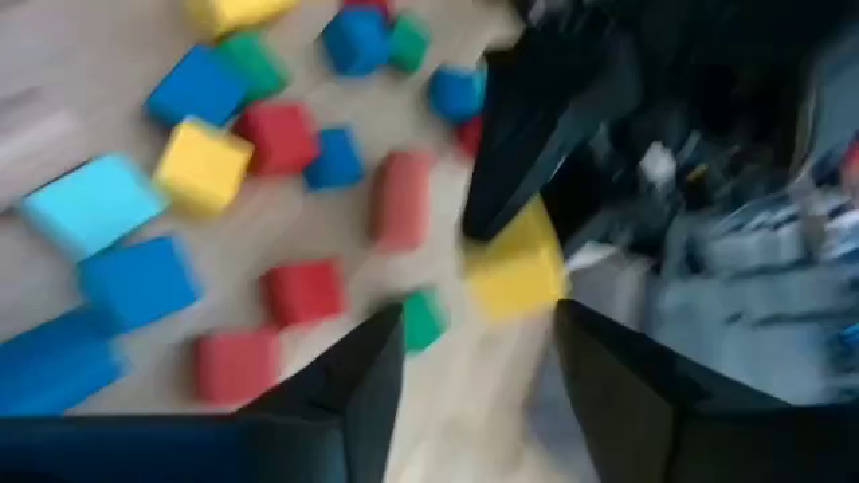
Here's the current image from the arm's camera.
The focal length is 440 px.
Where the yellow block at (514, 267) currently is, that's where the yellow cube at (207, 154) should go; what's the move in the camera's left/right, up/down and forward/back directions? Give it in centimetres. right by 12.5cm, down by 4.6cm, back by 4.1cm
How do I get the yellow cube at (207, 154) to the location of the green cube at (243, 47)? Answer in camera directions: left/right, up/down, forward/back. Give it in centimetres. right by 0.1cm, up by 6.1cm, forward by 3.3cm
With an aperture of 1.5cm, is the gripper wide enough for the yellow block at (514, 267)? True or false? false
